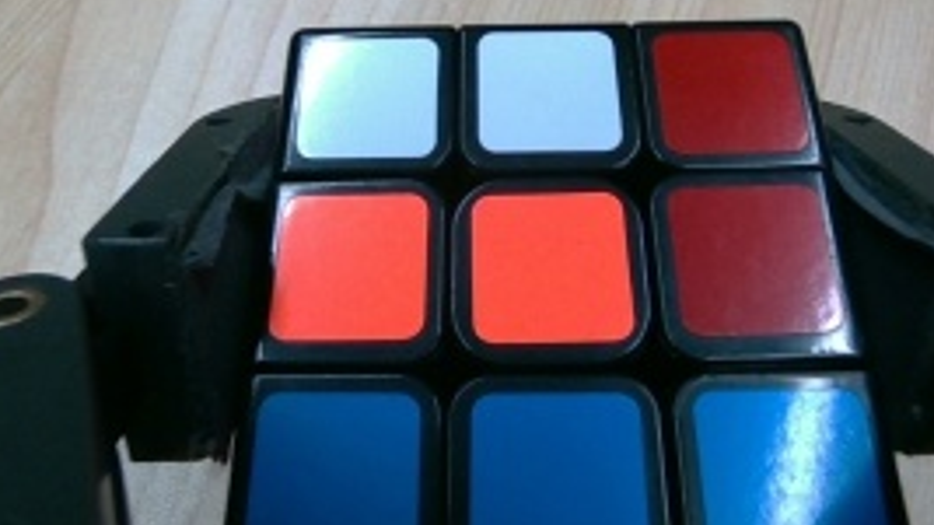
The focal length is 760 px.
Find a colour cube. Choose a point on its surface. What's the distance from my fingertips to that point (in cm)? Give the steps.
Where the fingertips would meet: pixel (547, 181), depth ≈ 11.2 cm
Colour cube: pixel (564, 407), depth ≈ 7.1 cm
Forward = object depth - fingertip depth = 7.1 - 11.2 = -4.1 cm
Right of the fingertips ≈ -0.2 cm
Down from the fingertips ≈ 2.0 cm
Total distance = sqrt(forward^2 + right^2 + down^2) = sqrt((-4.1)^2 + (-0.2)^2 + 2.0^2) = 4.6 cm
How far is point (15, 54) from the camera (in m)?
0.154
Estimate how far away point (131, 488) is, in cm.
11.6
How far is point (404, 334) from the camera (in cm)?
7.5
